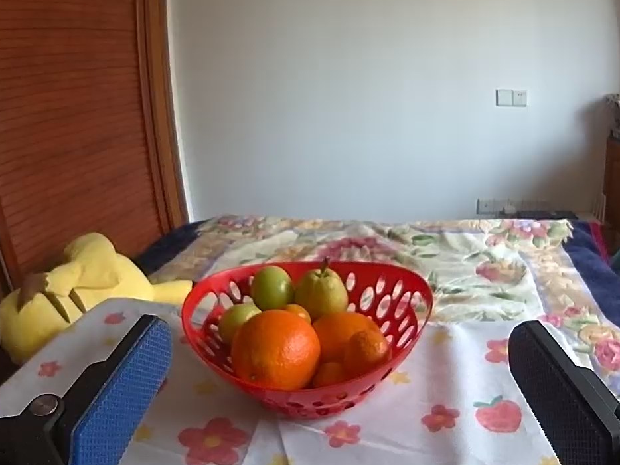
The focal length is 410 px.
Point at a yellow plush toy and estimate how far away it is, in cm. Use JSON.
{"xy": [94, 272], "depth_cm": 74.4}
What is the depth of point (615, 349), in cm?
71.3
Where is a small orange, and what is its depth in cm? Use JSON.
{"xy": [275, 353], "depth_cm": 30.8}
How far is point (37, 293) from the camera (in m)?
0.62
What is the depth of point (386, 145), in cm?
218.1
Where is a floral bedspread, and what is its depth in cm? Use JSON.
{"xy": [485, 270], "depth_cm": 115.9}
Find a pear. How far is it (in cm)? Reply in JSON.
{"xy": [319, 290], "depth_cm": 42.7}
